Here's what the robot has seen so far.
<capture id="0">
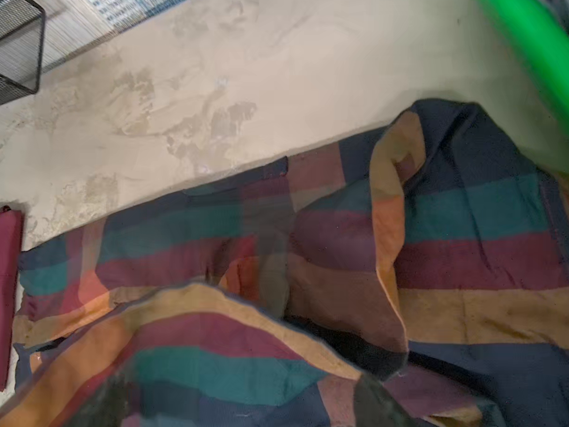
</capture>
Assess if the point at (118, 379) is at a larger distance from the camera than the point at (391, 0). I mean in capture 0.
No.
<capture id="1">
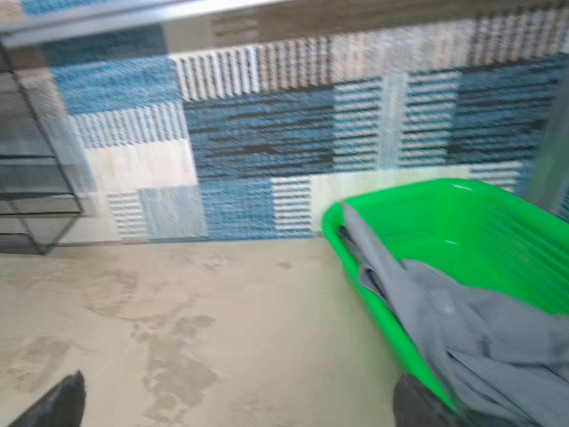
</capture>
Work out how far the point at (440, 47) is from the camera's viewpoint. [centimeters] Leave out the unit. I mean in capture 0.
30.1
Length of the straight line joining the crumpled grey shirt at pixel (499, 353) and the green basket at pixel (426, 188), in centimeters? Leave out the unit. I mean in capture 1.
25.7
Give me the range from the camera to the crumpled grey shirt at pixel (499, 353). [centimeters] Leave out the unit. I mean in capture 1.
31.5
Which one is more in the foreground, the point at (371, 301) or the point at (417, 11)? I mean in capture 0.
point at (371, 301)
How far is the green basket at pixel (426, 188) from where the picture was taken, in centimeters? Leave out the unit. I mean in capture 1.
52.1
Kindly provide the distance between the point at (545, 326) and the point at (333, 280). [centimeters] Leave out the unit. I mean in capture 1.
23.8
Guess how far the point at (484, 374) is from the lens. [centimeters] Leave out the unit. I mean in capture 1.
29.2
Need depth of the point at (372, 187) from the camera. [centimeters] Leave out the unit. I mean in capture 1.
58.4
